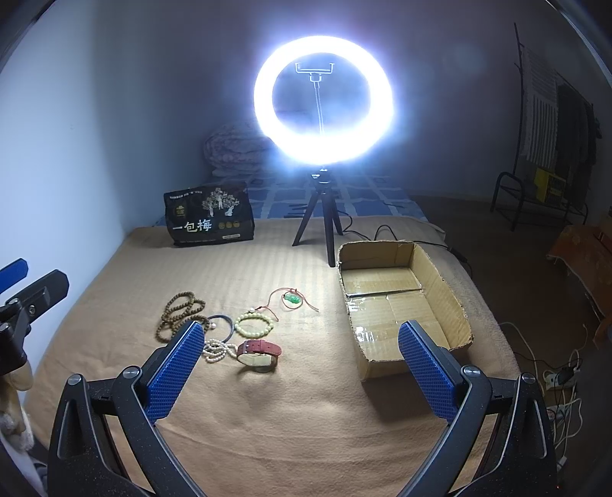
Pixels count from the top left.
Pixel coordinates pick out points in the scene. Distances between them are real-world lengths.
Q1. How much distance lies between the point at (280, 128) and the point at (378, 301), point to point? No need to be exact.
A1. Approximately 38 cm.

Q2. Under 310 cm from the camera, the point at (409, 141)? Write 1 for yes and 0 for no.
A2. 1

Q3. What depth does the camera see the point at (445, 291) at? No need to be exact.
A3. Approximately 34 cm.

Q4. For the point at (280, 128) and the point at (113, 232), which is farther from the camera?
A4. The point at (113, 232).

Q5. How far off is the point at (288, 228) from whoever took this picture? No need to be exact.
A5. Approximately 65 cm.

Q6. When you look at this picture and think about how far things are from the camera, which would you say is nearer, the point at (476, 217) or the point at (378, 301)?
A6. The point at (378, 301).

